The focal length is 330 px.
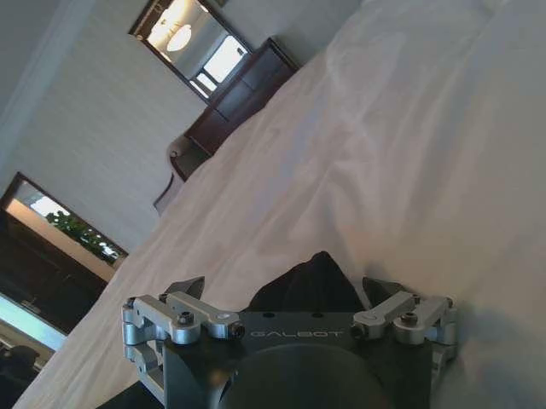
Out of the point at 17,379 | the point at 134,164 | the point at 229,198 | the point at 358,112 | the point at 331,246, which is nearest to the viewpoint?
the point at 331,246

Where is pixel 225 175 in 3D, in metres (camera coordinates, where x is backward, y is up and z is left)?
(-0.760, 0.074, 0.097)

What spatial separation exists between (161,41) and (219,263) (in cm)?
333.3

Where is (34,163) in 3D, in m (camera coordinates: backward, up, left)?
(-3.868, 0.520, 2.727)

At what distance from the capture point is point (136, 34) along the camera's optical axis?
306.5 cm

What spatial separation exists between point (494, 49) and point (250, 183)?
337mm

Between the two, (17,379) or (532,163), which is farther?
(17,379)

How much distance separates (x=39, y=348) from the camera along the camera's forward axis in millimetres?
4086

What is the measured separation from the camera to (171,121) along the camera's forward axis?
347.9cm

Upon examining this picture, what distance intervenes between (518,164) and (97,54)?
12.620ft

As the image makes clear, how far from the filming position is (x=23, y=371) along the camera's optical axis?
280.6 centimetres

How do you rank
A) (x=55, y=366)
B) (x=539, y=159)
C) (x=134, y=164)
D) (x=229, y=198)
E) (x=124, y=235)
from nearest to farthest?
(x=539, y=159) → (x=229, y=198) → (x=55, y=366) → (x=134, y=164) → (x=124, y=235)

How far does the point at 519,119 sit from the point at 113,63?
3.764 meters

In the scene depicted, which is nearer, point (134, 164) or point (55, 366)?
point (55, 366)

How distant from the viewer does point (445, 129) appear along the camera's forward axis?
7.75 inches

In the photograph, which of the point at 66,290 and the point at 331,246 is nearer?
the point at 331,246

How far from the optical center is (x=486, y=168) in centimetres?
15.3

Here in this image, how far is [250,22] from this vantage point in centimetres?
298.7

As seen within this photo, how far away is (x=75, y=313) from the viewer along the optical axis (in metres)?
4.276

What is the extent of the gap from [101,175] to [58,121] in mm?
707

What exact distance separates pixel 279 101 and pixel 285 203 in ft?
2.346

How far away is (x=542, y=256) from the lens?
111mm

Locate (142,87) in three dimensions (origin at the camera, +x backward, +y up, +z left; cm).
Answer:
(-333.7, 121.0, 126.8)
